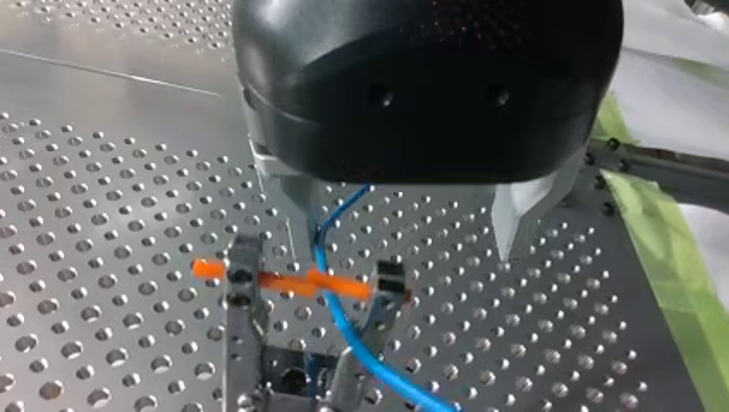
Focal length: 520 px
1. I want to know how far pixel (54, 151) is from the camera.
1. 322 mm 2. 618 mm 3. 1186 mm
1
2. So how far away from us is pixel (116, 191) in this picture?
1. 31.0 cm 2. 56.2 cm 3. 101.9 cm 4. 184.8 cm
1
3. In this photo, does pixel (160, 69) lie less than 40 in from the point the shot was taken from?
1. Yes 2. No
1
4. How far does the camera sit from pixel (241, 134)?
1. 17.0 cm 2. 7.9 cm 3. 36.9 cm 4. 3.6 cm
3
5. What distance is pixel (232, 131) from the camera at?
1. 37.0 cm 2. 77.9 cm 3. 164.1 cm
1
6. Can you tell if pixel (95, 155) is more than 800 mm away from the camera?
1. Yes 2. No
2
